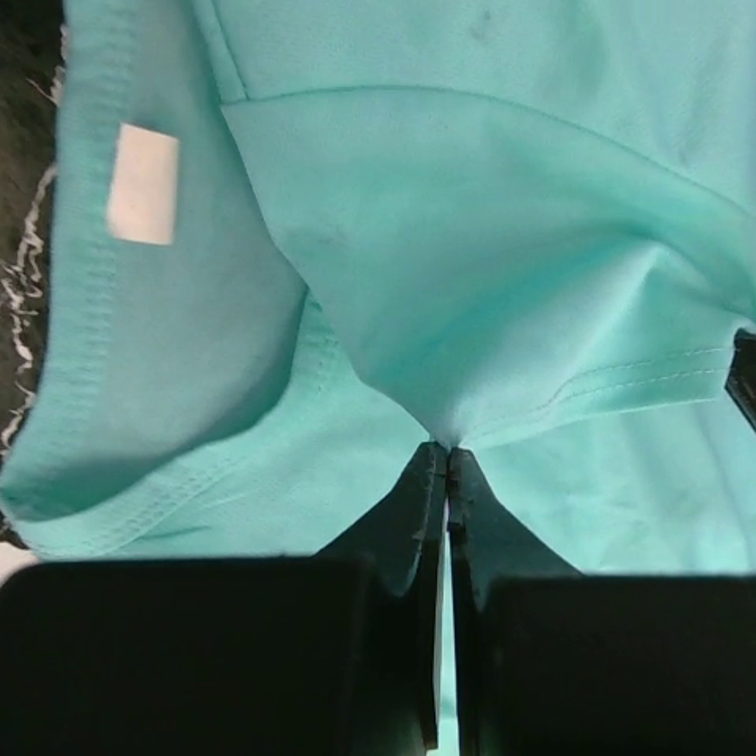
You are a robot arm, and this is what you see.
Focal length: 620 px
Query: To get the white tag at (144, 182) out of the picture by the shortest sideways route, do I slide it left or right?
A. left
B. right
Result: A.
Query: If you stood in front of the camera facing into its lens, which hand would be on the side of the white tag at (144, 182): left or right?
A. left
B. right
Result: B.
